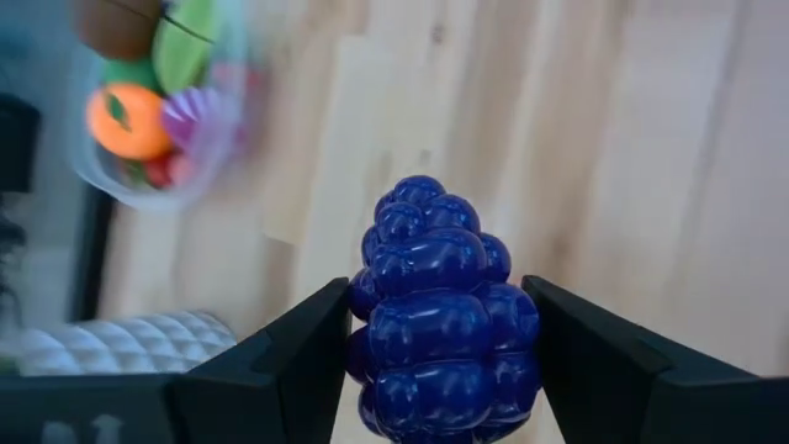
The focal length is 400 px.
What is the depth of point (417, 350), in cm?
7.5
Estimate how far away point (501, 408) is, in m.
0.077
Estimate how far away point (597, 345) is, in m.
0.070
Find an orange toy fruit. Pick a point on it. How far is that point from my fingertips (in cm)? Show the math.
Where the fingertips would meet: at (435, 296), depth ≈ 11.0 cm
Orange toy fruit: at (125, 105), depth ≈ 26.6 cm
Ahead = object depth - fingertip depth = 26.6 - 11.0 = 15.6 cm
Right of the fingertips ≈ -19.4 cm
Down from the fingertips ≈ -10.0 cm
Distance = √(ahead² + right² + down²) = √(15.6² + (-19.4)² + (-10.0)²) = 26.8 cm
